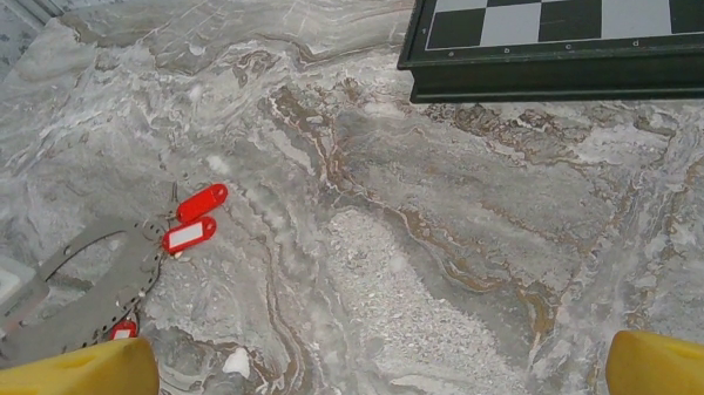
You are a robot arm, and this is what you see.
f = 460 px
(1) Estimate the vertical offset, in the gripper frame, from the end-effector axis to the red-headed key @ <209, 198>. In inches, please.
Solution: The gripper's vertical error to the red-headed key @ <209, 198>, expressed in its own frame, is 4.2 inches down.
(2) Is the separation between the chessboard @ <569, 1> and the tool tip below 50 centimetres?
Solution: Yes
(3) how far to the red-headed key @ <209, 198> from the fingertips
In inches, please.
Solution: I'd put it at 13.1 inches.
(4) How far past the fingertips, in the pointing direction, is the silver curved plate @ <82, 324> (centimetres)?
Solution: Looks like 21.6 centimetres.
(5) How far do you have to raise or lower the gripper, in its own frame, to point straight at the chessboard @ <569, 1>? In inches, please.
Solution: The up/down offset of the chessboard @ <569, 1> from the tool axis, in the tool frame, is 2.0 inches up.
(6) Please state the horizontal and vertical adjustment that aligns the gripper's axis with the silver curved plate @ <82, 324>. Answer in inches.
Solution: Move the gripper 9.4 inches left and 7.4 inches down.
